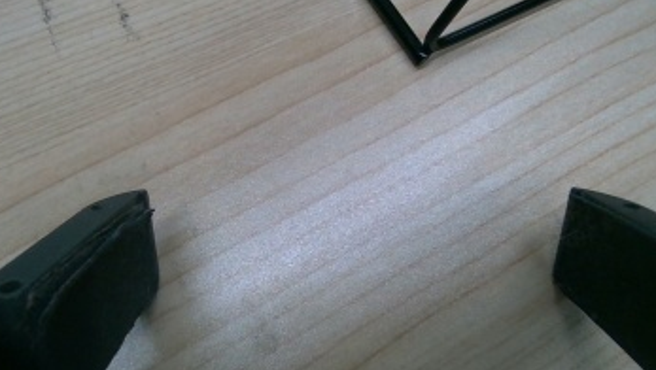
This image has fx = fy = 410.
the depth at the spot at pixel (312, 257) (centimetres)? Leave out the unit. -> 10.1
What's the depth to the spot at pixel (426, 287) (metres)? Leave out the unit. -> 0.100
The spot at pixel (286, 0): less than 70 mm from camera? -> no
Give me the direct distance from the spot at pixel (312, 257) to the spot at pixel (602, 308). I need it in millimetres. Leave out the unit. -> 59
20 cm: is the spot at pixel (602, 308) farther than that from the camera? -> no
